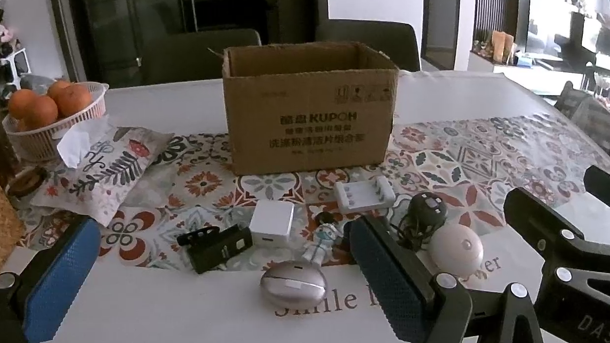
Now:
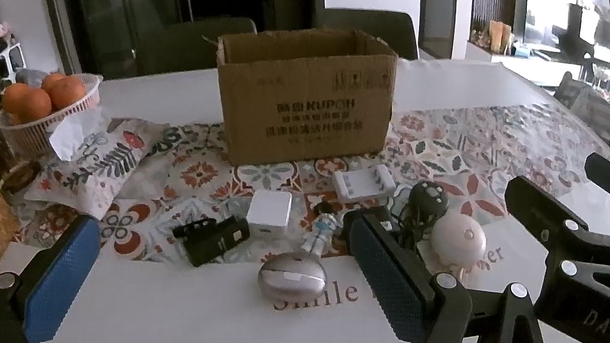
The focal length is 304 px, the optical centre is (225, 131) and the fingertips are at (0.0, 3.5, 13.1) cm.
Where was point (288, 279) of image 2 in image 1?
[289, 286]
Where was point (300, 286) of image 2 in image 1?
[301, 293]
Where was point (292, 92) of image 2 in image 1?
[295, 105]
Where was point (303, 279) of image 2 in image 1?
[303, 286]
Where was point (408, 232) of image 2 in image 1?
[407, 242]
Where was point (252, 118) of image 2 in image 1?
[256, 129]
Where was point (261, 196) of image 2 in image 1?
[264, 205]
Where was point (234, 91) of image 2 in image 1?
[238, 103]
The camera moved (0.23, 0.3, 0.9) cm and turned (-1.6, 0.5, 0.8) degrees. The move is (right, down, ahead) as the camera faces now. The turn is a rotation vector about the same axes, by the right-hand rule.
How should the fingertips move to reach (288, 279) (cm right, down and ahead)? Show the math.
Same point in image 1: (289, 286)
Lens distortion: too large to triangulate
Depth ≈ 23.5 cm
Right of the camera ≈ 5.5 cm
Down from the camera ≈ 12.8 cm
Offset = (right, down, depth) - fingertips = (5.5, 12.8, 23.5) - (0.0, 3.5, 13.1) = (5.5, 9.3, 10.4) cm
Between the fingers? no
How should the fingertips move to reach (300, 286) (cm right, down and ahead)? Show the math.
Same point in image 1: (301, 293)
Lens distortion: too large to triangulate
Depth ≈ 22.9 cm
Right of the camera ≈ 6.4 cm
Down from the camera ≈ 13.2 cm
Offset = (right, down, depth) - fingertips = (6.4, 13.2, 22.9) - (0.0, 3.5, 13.1) = (6.4, 9.7, 9.8) cm
Between the fingers? no
